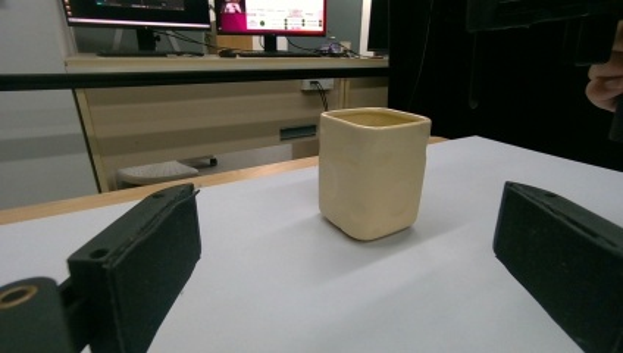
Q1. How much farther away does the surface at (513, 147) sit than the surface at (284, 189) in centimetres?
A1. 18cm

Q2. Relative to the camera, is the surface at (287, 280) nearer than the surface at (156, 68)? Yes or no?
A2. yes

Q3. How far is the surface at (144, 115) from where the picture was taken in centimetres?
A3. 126cm

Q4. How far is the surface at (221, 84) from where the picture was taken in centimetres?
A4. 137cm

